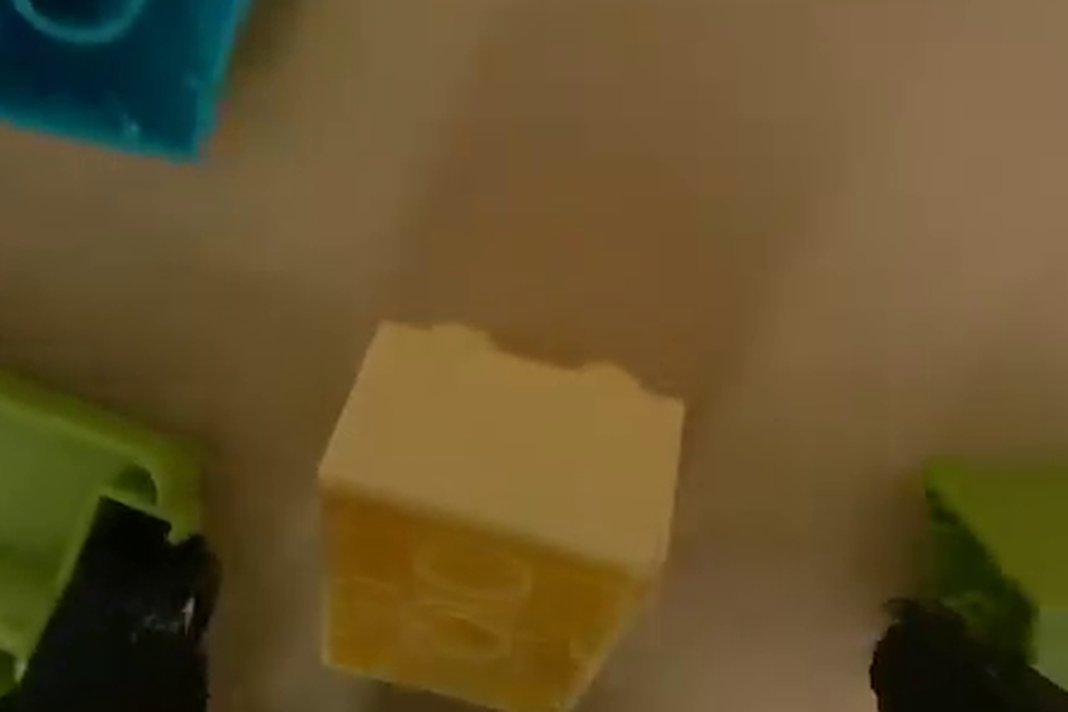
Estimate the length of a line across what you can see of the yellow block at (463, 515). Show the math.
True size ≈ 3.3 cm
Edge pixels: (318, 475), (658, 569)
Size in pixels = sqrt((658 - 318)^2 + (569 - 475)^2) = 353 px
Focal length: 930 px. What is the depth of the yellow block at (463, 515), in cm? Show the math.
Distance from the camera = focal length * true size / size in pixels = 930 * 3.3 / 353 = 8.7 cm
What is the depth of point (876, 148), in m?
0.107
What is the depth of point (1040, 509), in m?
0.104
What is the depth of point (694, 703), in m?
0.127
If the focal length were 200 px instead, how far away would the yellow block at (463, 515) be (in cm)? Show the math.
Distance from the camera = focal length * true size / size in pixels = 200 * 3.3 / 353 = 1.9 cm
